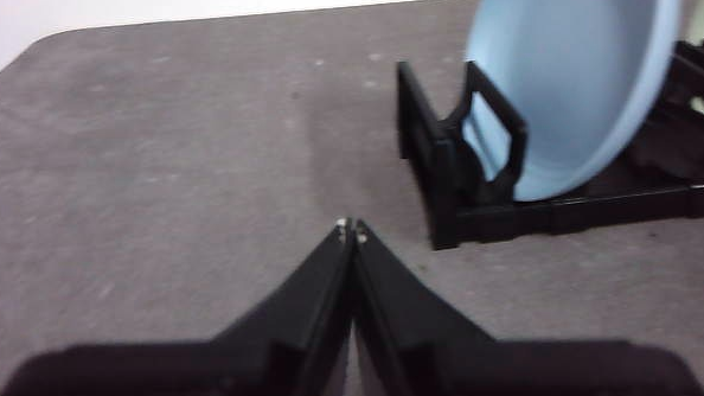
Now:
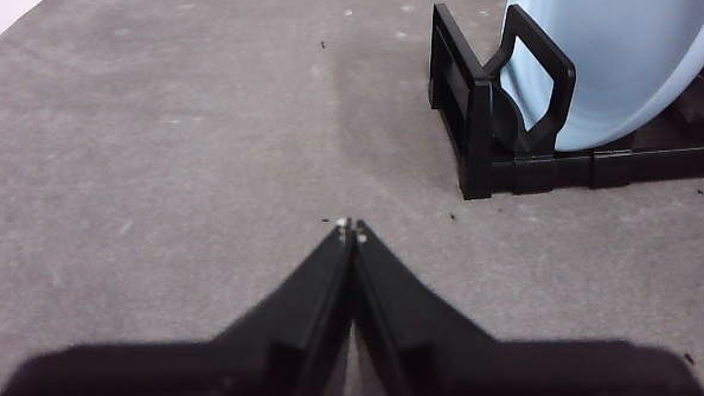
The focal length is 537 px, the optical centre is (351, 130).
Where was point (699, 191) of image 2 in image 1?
[652, 234]
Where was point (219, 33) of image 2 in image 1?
[194, 87]
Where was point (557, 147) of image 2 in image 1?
[516, 198]
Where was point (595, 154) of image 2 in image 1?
[553, 203]
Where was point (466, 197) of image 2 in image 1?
[435, 247]
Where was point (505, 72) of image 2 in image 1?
[467, 123]
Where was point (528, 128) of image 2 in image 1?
[490, 178]
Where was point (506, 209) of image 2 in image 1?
[473, 258]
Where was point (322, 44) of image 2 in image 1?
[295, 95]
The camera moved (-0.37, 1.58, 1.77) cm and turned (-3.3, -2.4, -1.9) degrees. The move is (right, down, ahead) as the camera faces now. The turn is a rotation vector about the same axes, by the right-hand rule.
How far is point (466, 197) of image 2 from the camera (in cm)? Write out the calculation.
Match in image 1: (435, 247)
Lens distortion: small
Corrected for the turn = (435, 247) rotated by (3.3, 2.4, 1.9) degrees = (454, 219)
Shift in y = 219 - 197 = 22 px
Pixels from centre = 219 - 130 = 89 px
Depth = (focal length * move down - pixels from centre * move ahead) / shift = (537 * 1.58 - 89 * 1.77) / 22 = (848.46 - 157.53) / 22 = 690.93 / 22 = 31.4 cm
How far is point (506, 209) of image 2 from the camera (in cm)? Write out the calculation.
Match in image 1: (473, 258)
Lens distortion: small
Corrected for the turn = (473, 258) rotated by (3.3, 2.4, 1.9) degrees = (491, 231)
Shift in y = 231 - 209 = 22 px
Pixels from centre = 231 - 130 = 101 px
Depth = (focal length * move down - pixels from centre * move ahead) / shift = (537 * 1.58 - 101 * 1.77) / 22 = (848.46 - 178.77) / 22 = 669.69 / 22 = 30.4 cm
